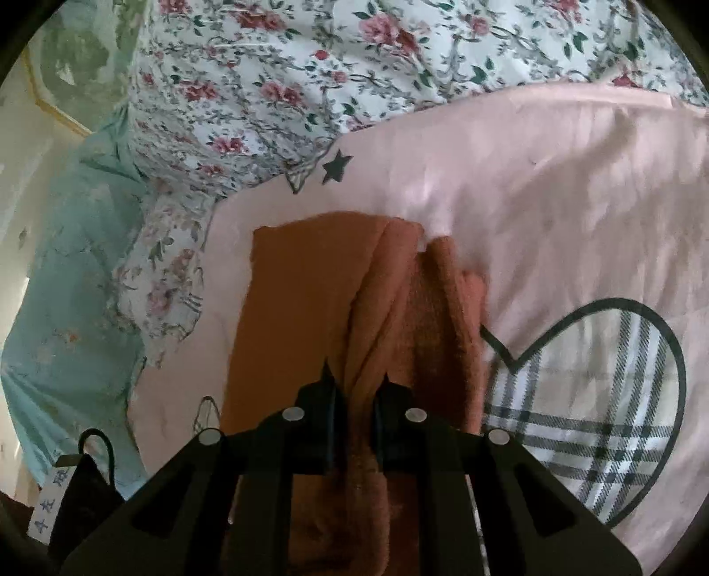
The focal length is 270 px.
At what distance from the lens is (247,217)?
0.39 m

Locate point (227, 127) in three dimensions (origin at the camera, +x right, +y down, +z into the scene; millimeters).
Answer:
(-166, -222, 288)

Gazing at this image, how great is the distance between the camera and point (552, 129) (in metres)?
0.12

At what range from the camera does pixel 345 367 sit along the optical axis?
0.10 meters

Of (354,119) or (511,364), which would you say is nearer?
(511,364)

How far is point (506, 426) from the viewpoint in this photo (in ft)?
0.38

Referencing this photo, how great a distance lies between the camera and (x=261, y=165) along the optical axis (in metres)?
0.37

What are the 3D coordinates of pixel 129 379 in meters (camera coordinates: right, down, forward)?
(-0.645, 0.249, 0.567)

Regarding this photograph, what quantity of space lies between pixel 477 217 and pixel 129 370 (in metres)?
0.88

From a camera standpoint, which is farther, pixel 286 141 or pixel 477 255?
pixel 286 141

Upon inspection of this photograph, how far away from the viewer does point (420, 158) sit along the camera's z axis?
0.20 m

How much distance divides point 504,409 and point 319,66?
29.9 cm

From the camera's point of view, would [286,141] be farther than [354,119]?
Yes

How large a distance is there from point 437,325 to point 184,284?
587 mm

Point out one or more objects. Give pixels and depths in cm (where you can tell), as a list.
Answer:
- plaid heart (589, 399)
- pink bedcover (532, 186): 13.6 cm

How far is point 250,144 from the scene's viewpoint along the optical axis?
0.32 m

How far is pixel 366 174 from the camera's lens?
0.746 feet

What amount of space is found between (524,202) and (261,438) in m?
0.18
